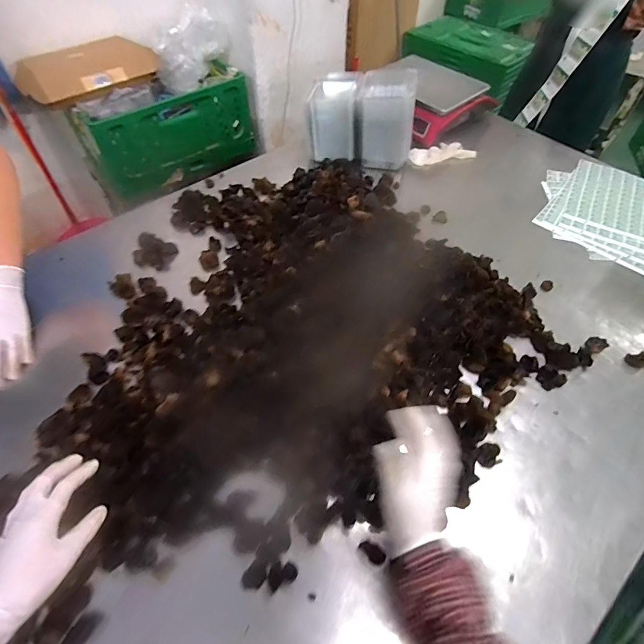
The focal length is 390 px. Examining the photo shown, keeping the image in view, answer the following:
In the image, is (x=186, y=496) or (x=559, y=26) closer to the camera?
(x=186, y=496)

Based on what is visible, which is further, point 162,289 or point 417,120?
point 417,120

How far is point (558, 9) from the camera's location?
1.424 meters

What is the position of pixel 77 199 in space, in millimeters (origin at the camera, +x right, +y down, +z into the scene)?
(-970, -486, 1556)

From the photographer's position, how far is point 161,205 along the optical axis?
911mm

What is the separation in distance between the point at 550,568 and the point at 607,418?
0.293 meters

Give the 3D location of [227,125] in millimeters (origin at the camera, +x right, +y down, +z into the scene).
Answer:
(-366, -760, 1511)

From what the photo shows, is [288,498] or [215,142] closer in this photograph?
[288,498]

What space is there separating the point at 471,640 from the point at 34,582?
1.339ft

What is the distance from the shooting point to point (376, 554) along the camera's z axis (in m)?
0.522

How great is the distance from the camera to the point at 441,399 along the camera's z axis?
647mm

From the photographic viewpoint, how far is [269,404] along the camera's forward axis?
0.587m

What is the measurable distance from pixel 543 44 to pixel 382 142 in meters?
1.047

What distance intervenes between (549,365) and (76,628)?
2.602 feet

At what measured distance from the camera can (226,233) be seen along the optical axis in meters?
0.907

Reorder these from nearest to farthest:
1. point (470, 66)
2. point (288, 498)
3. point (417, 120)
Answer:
point (288, 498)
point (417, 120)
point (470, 66)

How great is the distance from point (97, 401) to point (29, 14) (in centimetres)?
138.5

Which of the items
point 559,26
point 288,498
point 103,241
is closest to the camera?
point 288,498

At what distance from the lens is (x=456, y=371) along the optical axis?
68.3 centimetres

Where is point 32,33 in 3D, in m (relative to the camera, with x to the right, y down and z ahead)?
(-0.942, -0.937, 1.274)

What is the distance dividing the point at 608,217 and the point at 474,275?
0.496 meters

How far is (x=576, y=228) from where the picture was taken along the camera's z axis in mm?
938

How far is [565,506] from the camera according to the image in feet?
1.851
